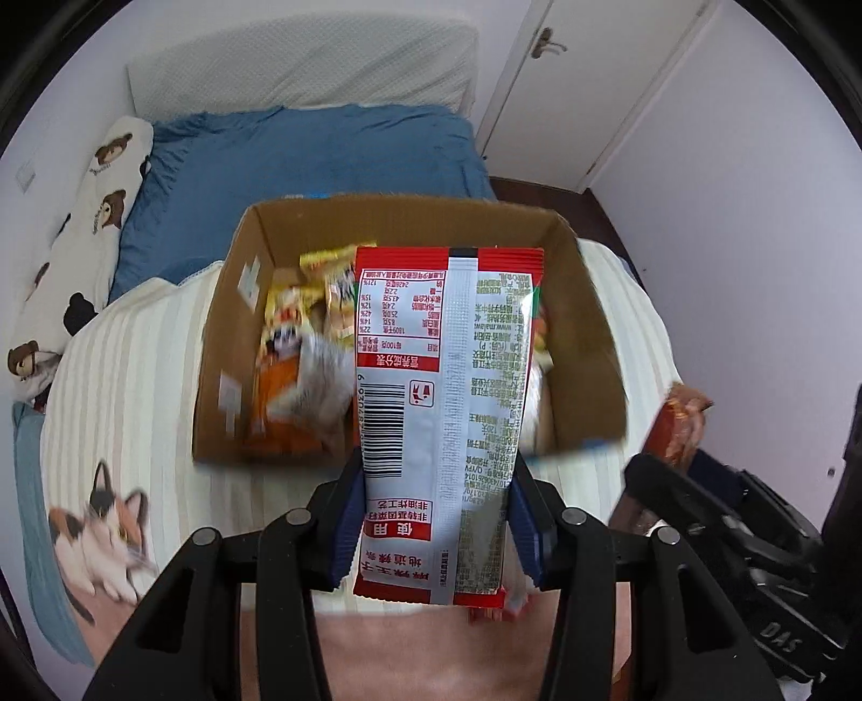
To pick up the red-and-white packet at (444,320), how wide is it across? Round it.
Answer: 0.05 m
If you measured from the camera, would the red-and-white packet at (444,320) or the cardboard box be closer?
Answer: the red-and-white packet
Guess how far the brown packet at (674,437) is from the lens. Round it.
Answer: 0.10 m
